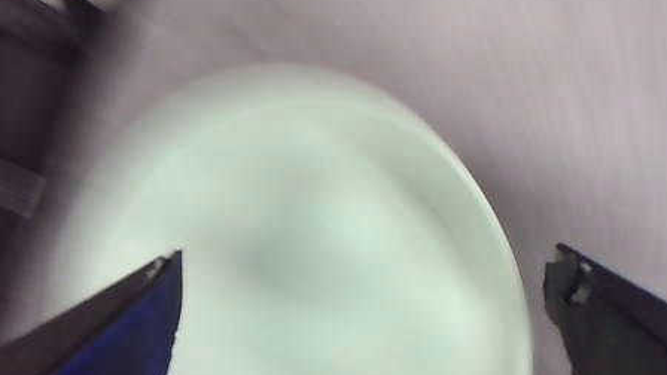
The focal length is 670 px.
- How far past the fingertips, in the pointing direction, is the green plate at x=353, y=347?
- ~0.109 metres.
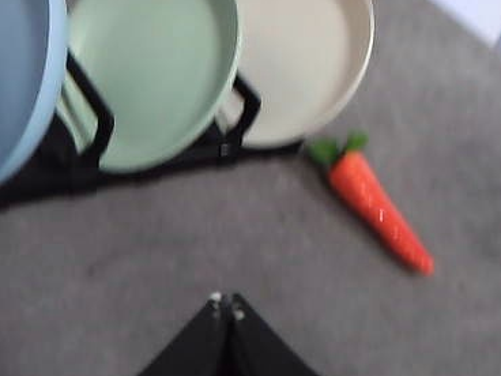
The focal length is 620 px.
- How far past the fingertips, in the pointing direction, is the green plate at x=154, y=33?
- ~0.436 metres.
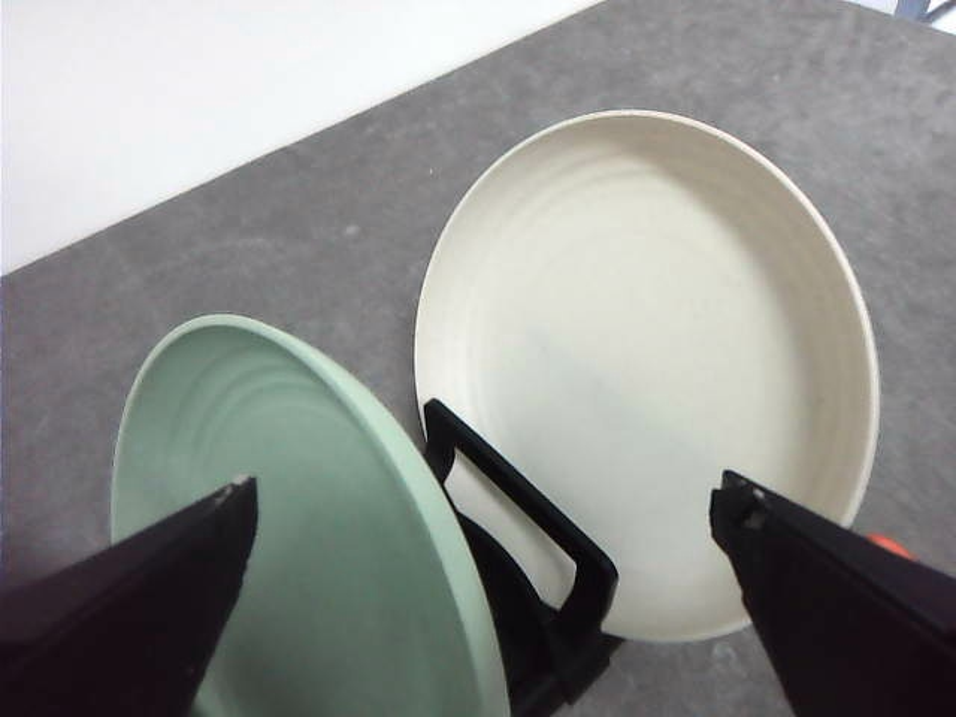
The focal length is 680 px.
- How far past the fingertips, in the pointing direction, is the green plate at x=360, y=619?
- ~0.055 metres.
